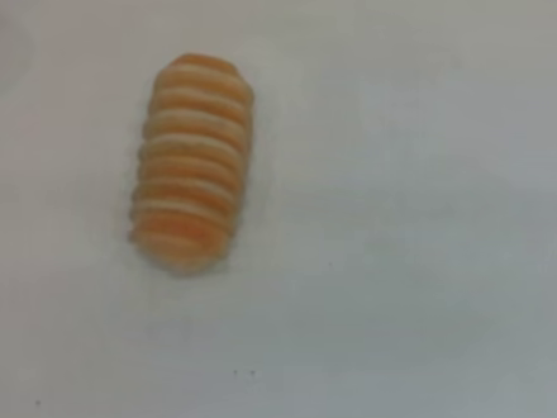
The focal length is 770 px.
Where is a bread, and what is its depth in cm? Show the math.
Pixel: (194, 155)
Endpoints: (139, 156), (246, 172)
Size in pixels = sqrt((246 - 139)**2 + (172 - 156)**2) = 108 px
True size ~ 6.2 cm
Distance from the camera = focal length * true size / size in pixels = 770 * 6.2 / 108 = 44.2 cm
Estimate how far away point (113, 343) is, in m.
0.441
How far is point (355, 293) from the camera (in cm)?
46.4
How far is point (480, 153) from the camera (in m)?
0.513
